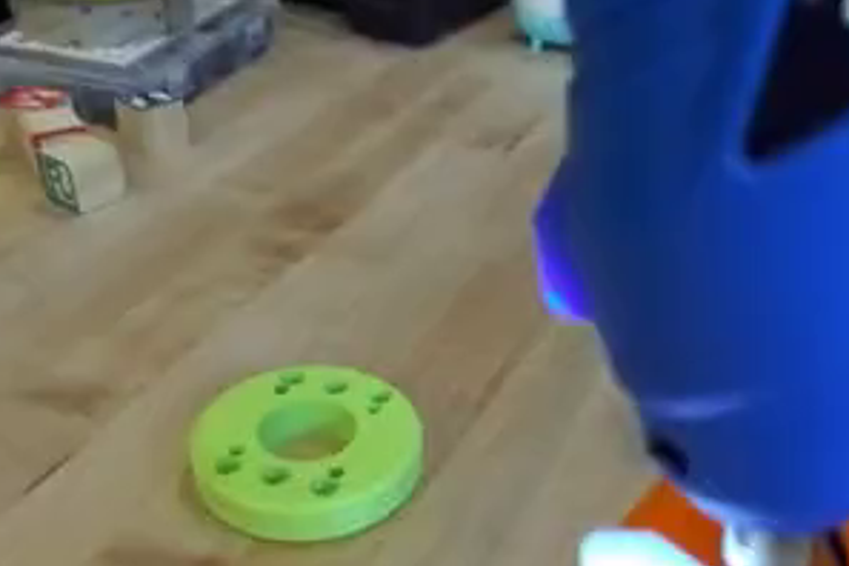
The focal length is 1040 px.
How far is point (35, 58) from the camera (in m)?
0.647
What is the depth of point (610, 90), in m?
0.084
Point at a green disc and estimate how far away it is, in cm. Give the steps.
Location: (304, 447)
Edges: (190, 454), (421, 454)
Span in pixels = 421 - 190 = 231 px
Physical span ≈ 8.6 cm
Distance = focal length · physical span / span in pixels = 1040 · 8.6 / 231 = 38.7 cm
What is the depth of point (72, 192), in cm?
55.5
